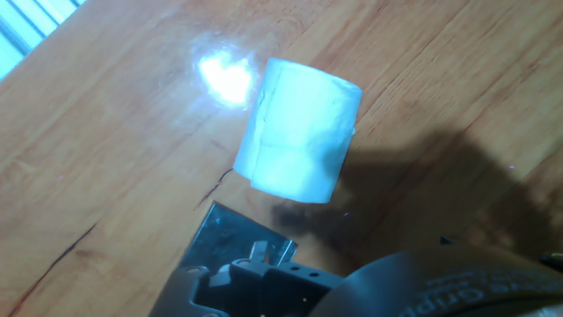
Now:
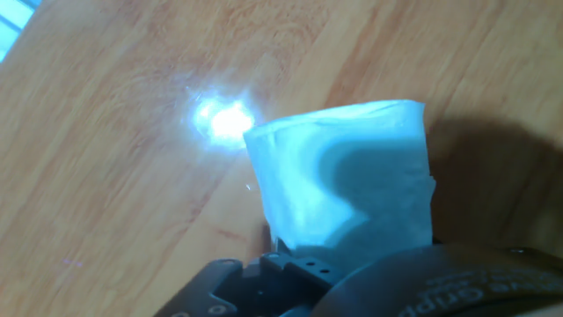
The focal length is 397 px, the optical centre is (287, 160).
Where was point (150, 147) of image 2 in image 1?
[180, 74]
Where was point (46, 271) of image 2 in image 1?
[93, 137]
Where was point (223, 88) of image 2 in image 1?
[237, 48]
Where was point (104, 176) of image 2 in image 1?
[145, 85]
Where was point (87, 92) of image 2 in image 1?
[147, 27]
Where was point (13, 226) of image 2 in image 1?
[78, 103]
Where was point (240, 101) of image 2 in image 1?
[246, 59]
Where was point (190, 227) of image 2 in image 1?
[194, 133]
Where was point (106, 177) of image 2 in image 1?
[147, 86]
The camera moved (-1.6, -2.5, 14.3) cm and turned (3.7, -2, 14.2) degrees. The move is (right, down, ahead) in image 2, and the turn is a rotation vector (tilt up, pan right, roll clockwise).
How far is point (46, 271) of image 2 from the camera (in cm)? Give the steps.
In image 1: (93, 137)
Lens distortion: small
With the camera's turn undone = (93, 137) rotated by (-3.7, 2, -14.2) degrees = (113, 208)
Parallax in x = 113 - 46 = 67 px
Pixels from centre = 113 - 287 = -174 px
Depth = (focal length × move right - pixels from centre × move ahead) / parallax = (397 × (-1.6) - (-174) × 14.3) / 67 = (-635.2 - (-2488.2)) / 67 = 1853 / 67 = 27.7 cm
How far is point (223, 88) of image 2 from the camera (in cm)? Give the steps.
In image 1: (237, 48)
Lens distortion: small
With the camera's turn undone = (237, 48) rotated by (-3.7, 2, -14.2) degrees = (229, 89)
Parallax in x = 229 - 223 = 6 px, too small to triangulate
Estimated depth ≈ 27.1 cm
